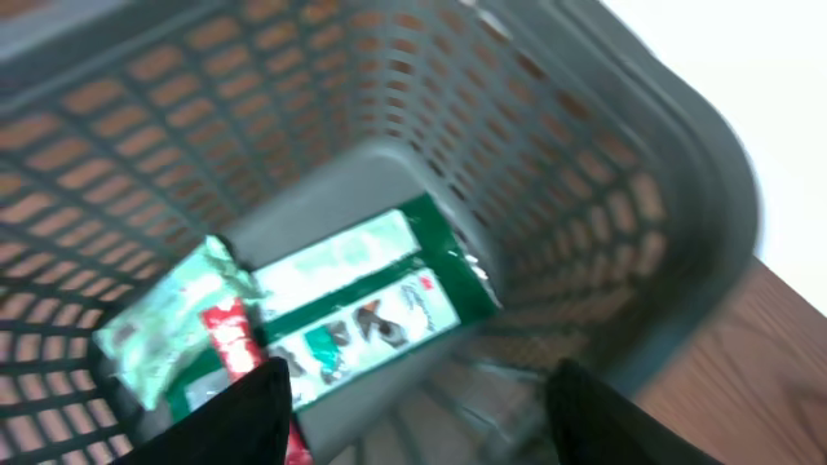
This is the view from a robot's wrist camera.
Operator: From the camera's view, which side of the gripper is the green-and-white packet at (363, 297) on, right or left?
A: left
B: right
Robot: A
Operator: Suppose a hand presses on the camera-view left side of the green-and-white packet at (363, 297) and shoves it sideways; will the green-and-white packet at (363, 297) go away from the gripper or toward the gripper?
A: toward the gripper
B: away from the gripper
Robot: A
